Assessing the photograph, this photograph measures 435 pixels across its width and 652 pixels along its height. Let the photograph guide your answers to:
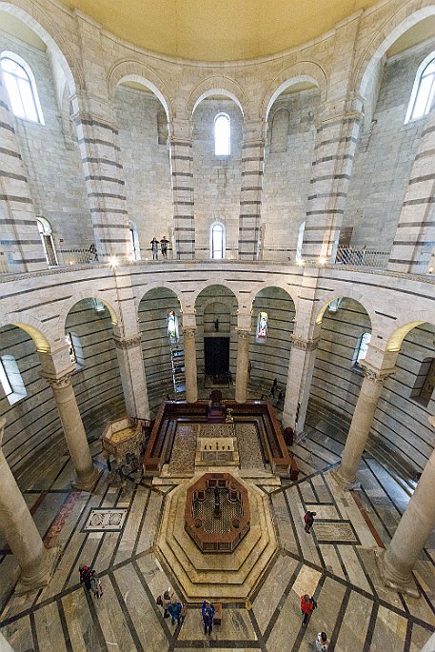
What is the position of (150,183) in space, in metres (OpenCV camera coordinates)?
(-3.92, -8.41, 15.81)

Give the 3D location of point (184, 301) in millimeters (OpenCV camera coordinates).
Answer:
(-1617, -1201, 13039)

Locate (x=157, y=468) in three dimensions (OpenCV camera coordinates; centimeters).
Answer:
(-247, 588, 1105)

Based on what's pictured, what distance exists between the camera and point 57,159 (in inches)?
507

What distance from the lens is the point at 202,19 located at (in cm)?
976

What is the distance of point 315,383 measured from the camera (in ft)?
51.5

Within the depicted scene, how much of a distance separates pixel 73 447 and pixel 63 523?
7.89ft

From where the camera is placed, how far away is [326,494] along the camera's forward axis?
1048cm

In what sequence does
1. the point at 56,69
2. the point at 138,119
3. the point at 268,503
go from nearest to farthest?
the point at 268,503
the point at 56,69
the point at 138,119

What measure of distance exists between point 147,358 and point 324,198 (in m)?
12.8

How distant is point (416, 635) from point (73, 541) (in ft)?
32.9

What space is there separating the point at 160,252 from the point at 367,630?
688 inches

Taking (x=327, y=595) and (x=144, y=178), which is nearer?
(x=327, y=595)

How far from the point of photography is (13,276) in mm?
7586

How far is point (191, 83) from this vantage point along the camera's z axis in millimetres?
11109

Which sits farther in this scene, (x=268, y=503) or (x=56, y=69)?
(x=56, y=69)

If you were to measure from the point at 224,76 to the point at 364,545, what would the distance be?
18.2m

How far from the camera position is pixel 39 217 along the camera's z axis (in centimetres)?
1275

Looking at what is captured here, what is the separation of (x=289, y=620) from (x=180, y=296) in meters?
11.5

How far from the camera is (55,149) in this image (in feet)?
41.9

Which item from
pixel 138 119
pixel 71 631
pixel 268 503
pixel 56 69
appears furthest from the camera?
pixel 138 119

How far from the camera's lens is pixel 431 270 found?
8.23 metres

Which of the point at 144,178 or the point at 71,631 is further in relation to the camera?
the point at 144,178
